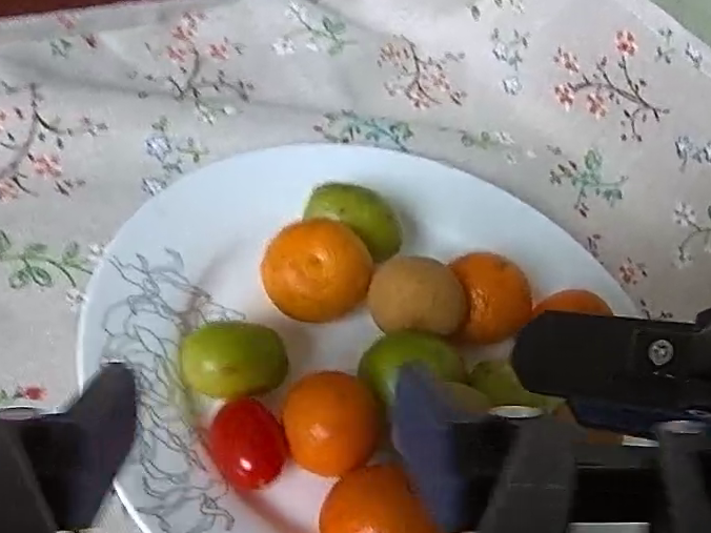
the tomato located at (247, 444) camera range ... 0.204 m
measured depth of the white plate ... 0.257 m
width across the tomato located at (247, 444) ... 0.020 m
